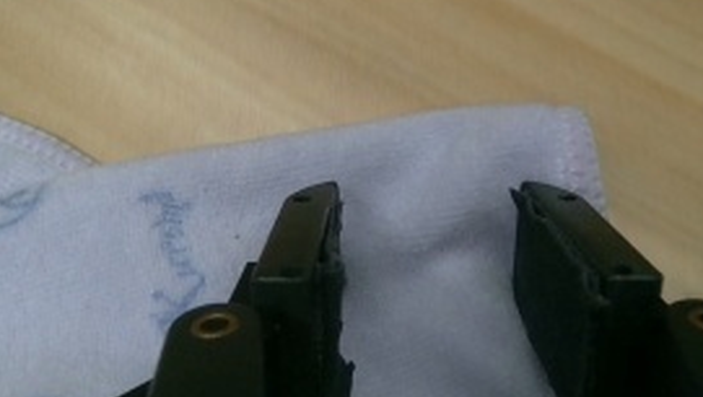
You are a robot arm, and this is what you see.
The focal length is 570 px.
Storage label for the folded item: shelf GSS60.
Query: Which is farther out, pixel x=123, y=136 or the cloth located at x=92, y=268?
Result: Pixel x=123, y=136 is further away.
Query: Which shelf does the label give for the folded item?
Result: The label gives shelf GSS60.
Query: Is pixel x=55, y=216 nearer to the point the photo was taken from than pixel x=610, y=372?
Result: No
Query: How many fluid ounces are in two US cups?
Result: There are 16 US fluid ounces in two US cups.
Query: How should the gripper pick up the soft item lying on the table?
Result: Pinch up a fold of it between the jaws and lift gently so it doesn't slip out.
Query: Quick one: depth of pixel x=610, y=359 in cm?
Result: It's roughly 6.9 cm from the lens.
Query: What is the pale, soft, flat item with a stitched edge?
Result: It is a piece of cloth, like a small towel.
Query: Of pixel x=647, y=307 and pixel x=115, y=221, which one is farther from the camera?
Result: Pixel x=115, y=221 sits farther back.
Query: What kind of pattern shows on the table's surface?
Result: Light wood grain
